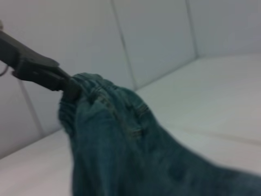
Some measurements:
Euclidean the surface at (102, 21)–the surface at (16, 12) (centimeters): 25.3
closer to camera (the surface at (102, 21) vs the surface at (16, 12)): surface at (16, 12)
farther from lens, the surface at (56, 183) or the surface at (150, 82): surface at (150, 82)
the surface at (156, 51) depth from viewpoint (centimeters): 94.6
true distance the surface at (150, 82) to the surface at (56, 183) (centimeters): 56.7
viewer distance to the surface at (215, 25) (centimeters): 91.5
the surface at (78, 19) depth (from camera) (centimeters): 76.6
